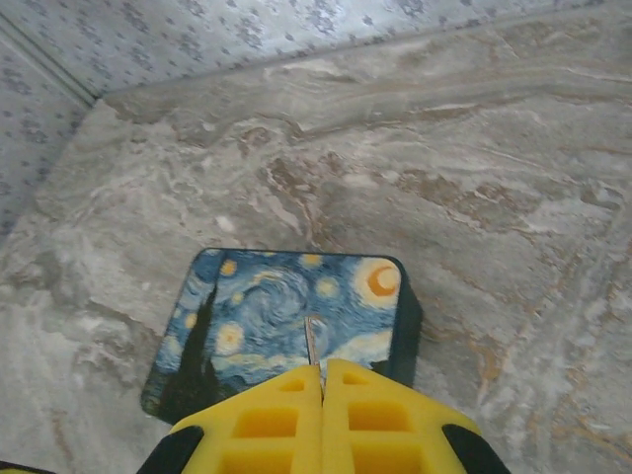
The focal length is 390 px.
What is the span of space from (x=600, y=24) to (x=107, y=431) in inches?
23.62

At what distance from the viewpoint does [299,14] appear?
1.633 feet

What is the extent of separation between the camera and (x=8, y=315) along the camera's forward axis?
0.51m

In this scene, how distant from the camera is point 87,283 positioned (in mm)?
476

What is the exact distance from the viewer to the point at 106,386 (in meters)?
0.39

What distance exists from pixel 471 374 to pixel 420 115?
0.25 m

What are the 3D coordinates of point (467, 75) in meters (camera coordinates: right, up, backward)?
(0.154, 0.166, -0.392)

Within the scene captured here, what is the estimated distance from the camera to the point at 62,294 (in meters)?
0.48

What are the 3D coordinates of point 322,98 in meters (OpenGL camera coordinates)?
(0.006, 0.169, -0.466)

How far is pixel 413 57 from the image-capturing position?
438mm

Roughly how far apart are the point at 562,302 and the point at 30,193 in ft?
2.77

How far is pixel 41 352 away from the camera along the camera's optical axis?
1.473 feet

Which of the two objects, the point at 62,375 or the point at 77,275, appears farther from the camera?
the point at 77,275

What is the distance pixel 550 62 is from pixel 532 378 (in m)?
0.29

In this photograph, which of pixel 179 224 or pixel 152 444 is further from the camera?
pixel 179 224

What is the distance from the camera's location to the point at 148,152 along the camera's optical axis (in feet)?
1.86

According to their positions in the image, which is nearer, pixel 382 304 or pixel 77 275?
pixel 382 304
